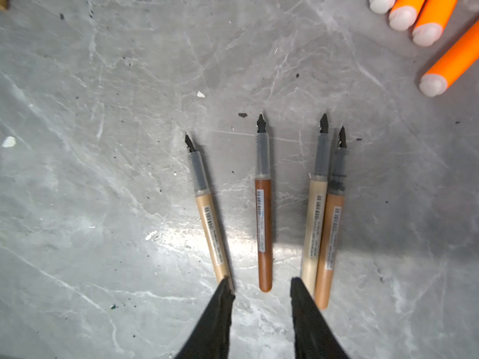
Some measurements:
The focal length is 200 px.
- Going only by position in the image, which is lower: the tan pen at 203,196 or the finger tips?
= the finger tips
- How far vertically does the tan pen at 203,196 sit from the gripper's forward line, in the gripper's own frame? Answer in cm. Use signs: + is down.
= -0.5
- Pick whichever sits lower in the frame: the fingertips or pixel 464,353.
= pixel 464,353
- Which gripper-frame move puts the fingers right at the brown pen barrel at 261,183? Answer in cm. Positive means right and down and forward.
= [+0.3, -1.6, +6.5]
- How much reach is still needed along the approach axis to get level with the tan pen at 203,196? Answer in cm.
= 6.6
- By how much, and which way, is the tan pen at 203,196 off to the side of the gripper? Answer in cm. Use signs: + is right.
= -4.0
